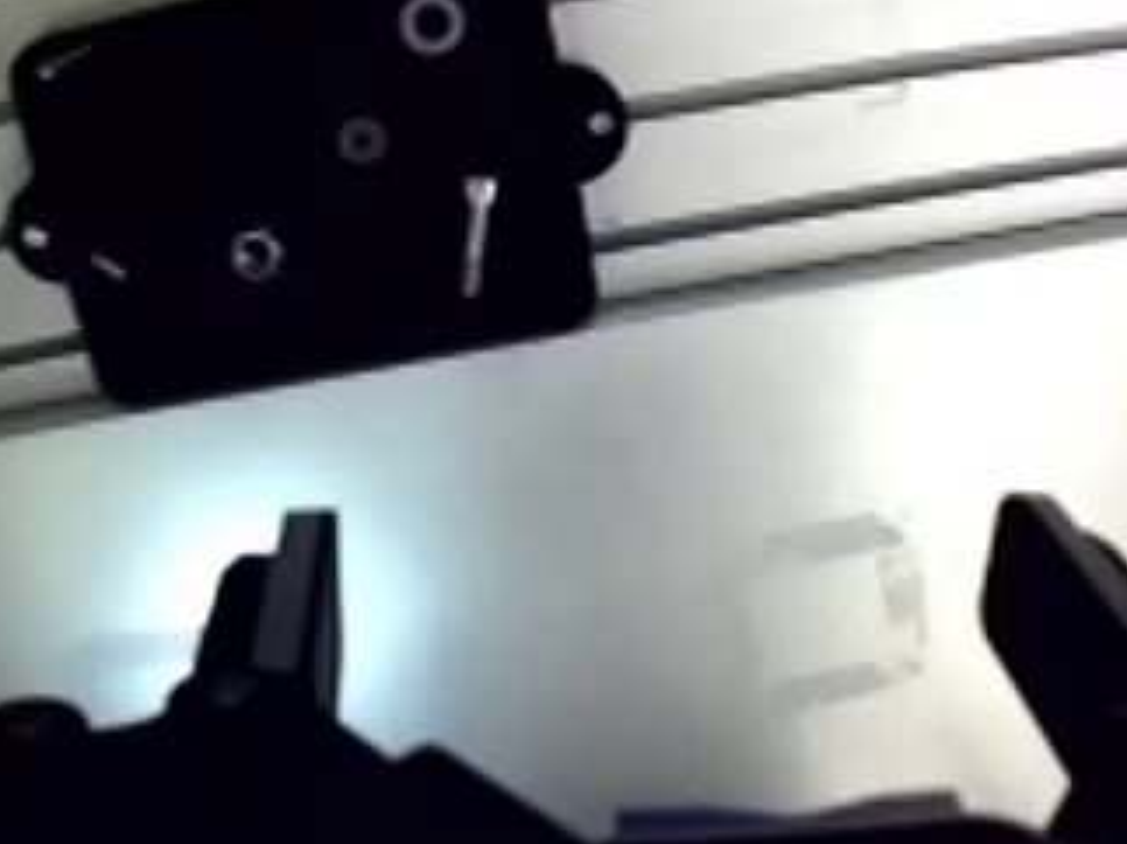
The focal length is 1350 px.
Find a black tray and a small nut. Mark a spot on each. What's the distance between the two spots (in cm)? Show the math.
Black tray: pixel (169, 92), depth ≈ 48.8 cm
Small nut: pixel (257, 257), depth ≈ 51.3 cm
Difference across the image ≈ 6.8 cm
Depth difference = 51.3 - 48.8 = 2.5 cm
Total distance = sqrt(difference across the image^2 + depth difference^2) = sqrt(6.8^2 + 2.5^2) = 7.2 cm
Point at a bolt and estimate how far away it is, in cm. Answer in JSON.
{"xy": [481, 229], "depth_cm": 50.4}
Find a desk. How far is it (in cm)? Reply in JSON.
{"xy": [1125, 376], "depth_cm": 52.5}
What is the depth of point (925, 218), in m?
0.513
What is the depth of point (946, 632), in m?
0.577
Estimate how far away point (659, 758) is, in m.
0.607
